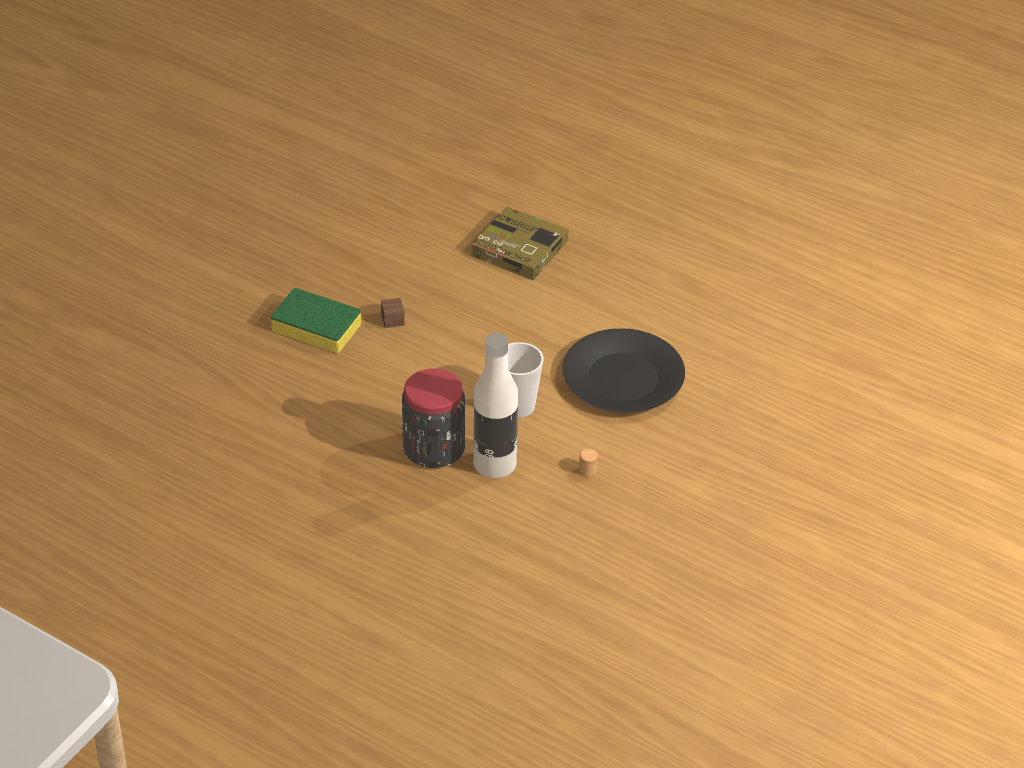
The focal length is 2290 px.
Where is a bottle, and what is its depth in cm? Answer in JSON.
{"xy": [495, 412], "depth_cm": 309.5}
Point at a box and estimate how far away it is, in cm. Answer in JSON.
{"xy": [519, 243], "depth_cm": 350.7}
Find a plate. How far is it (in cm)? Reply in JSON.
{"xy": [623, 370], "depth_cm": 333.7}
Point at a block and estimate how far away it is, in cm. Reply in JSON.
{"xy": [392, 312], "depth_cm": 338.3}
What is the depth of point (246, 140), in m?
3.724
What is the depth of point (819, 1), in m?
4.035
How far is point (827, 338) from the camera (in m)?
3.400
